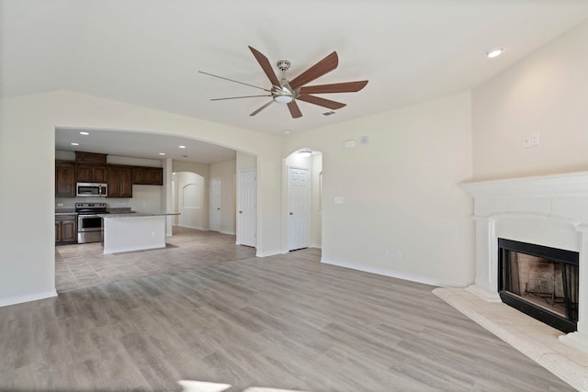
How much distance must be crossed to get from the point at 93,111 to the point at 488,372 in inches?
212

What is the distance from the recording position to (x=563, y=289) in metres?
2.56

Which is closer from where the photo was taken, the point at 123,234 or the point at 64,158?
the point at 123,234

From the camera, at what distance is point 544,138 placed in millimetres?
2697

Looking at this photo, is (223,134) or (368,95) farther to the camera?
(223,134)

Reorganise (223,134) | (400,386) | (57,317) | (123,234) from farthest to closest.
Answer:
(123,234), (223,134), (57,317), (400,386)

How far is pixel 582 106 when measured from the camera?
2.35 metres

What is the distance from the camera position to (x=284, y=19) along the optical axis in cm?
216

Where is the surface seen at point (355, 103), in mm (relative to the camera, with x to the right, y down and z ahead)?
(956, -1451, 4102)

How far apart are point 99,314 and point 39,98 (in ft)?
9.57

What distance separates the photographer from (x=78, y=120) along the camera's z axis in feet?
12.1

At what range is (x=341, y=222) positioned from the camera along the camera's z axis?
5.24 metres

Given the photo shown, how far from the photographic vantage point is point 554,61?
2.57m

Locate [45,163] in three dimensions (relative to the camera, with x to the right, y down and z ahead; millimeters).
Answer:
(-3332, -431, 3516)

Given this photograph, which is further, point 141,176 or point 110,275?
point 141,176

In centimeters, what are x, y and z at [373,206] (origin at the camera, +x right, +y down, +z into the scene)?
(143, 18, 472)

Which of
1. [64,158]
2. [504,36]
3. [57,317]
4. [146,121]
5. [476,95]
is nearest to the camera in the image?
[504,36]

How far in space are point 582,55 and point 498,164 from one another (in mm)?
1261

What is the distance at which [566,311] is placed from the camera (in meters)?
2.46

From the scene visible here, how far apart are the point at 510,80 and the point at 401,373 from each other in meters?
3.37

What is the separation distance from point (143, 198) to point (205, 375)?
886 cm

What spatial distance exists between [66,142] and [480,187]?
29.4 feet

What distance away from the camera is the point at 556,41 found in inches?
99.8
